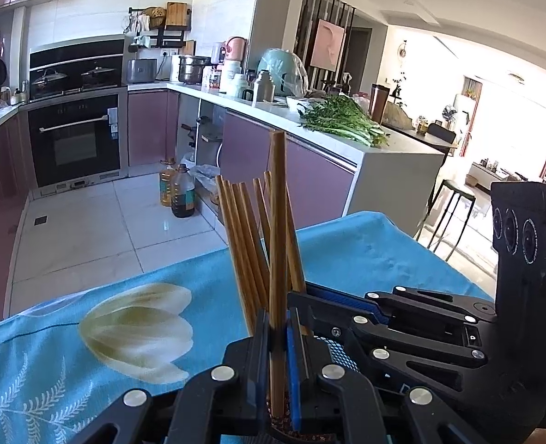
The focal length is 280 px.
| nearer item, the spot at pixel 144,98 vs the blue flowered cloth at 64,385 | the blue flowered cloth at 64,385 |
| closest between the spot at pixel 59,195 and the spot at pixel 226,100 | the spot at pixel 226,100 |
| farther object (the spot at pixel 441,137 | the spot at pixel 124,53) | the spot at pixel 441,137 |
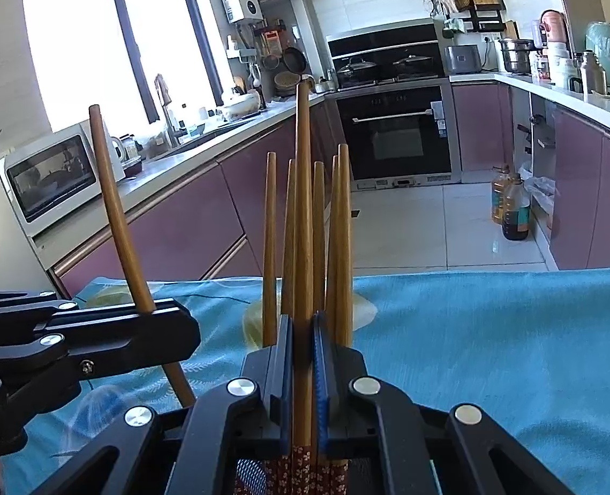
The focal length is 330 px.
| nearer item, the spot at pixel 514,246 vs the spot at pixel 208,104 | the spot at pixel 514,246 |
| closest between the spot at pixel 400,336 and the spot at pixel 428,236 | the spot at pixel 400,336 |
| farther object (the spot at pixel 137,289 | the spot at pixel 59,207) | the spot at pixel 59,207 |
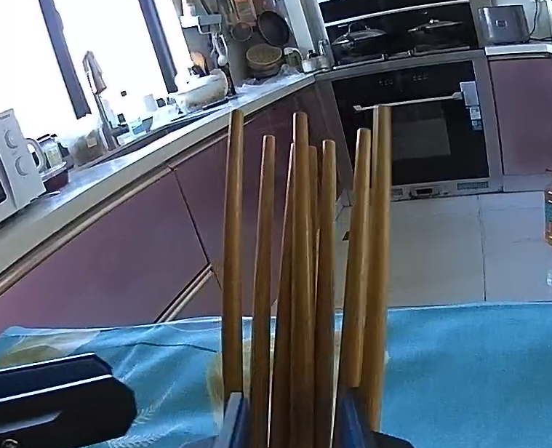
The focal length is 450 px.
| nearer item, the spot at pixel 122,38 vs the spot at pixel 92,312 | the spot at pixel 92,312 |
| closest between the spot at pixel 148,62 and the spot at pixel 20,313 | the spot at pixel 20,313 |
